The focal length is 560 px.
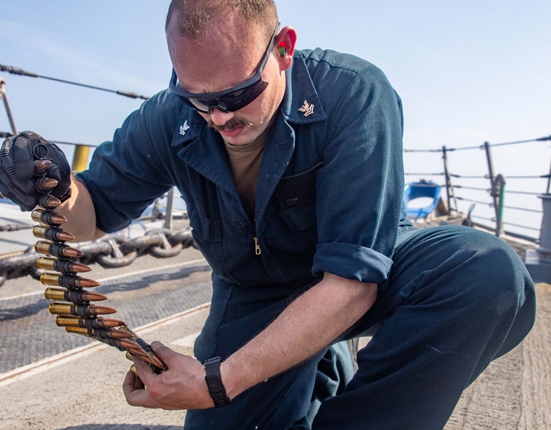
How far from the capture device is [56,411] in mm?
1920

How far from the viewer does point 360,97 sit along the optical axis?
1.55m

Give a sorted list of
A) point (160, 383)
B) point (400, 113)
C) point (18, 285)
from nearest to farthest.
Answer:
point (160, 383) < point (400, 113) < point (18, 285)

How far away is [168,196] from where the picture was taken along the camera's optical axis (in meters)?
5.93

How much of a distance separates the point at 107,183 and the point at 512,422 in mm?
1604

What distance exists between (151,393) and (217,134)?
776 mm

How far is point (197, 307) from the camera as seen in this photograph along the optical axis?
334cm

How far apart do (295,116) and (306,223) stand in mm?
316

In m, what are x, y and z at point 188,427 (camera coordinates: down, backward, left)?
(0.65, -1.71, 0.27)

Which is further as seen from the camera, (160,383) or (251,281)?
(251,281)

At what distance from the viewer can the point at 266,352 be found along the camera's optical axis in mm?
1296

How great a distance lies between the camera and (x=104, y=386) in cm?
213

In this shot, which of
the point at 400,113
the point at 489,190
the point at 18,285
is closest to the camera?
the point at 400,113

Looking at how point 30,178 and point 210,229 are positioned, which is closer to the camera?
point 30,178

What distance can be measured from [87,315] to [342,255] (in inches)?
26.4

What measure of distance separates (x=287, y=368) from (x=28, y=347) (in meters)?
1.63

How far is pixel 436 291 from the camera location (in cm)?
137

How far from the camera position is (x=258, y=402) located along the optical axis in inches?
65.4

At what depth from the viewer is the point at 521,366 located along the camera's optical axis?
8.06 ft

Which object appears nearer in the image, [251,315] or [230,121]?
[230,121]

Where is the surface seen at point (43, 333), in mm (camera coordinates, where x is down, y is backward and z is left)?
(572, -2744, 1120)

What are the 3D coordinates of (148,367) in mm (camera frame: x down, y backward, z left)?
(374, -1376, 309)

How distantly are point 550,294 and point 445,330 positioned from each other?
3232 millimetres
